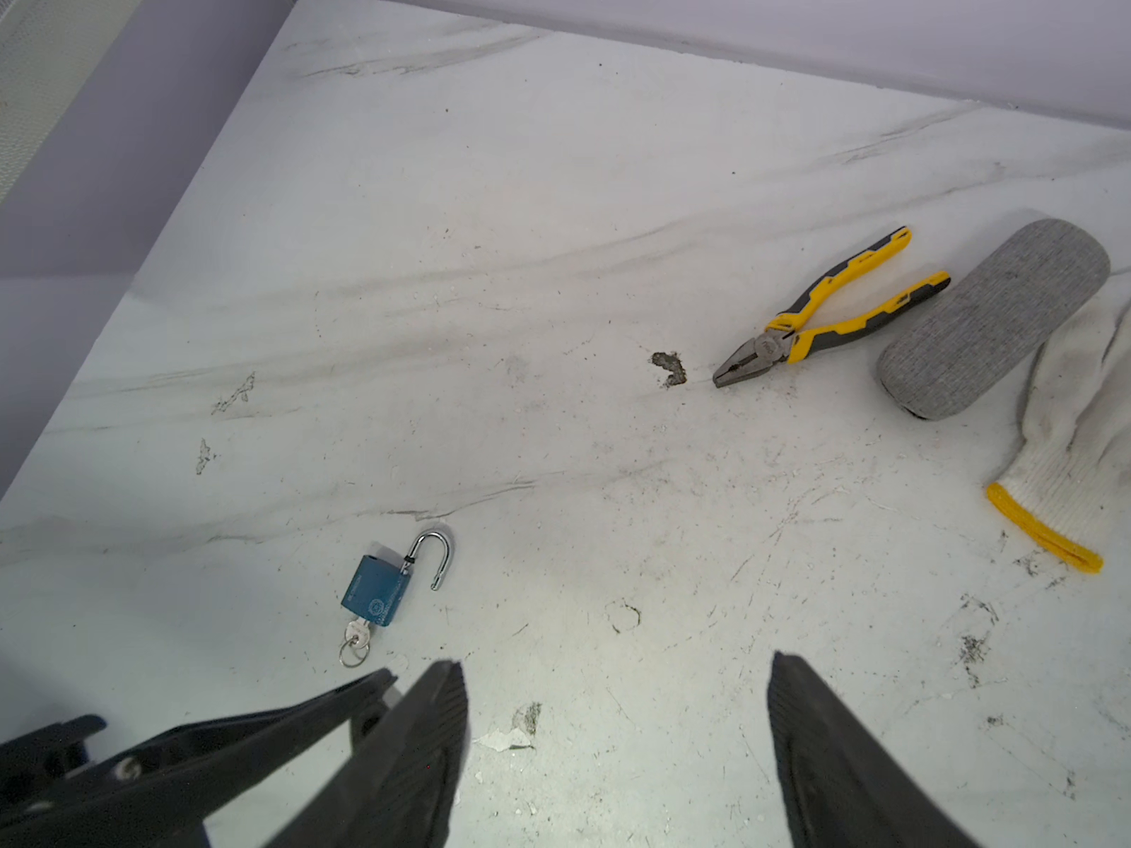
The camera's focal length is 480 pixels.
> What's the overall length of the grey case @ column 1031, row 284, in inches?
approx. 6.4 inches
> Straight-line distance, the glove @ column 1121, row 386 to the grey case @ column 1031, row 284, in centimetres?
approx. 8.2 centimetres
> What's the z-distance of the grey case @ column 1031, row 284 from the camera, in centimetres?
approx. 30.2 centimetres
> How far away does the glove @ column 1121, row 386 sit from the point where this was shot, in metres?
approx. 0.299 metres
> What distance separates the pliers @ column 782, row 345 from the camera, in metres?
approx. 0.337 metres
